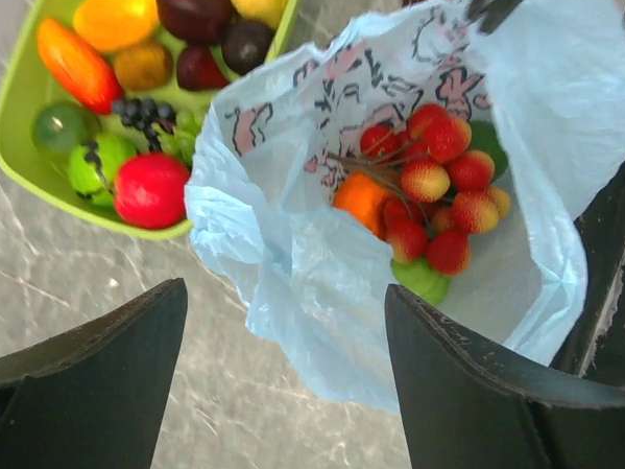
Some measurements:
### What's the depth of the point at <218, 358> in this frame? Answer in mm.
The depth is 503 mm.

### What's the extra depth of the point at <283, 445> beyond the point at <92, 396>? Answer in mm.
The point at <283, 445> is 401 mm farther back.

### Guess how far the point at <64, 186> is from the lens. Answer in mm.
About 493 mm from the camera.

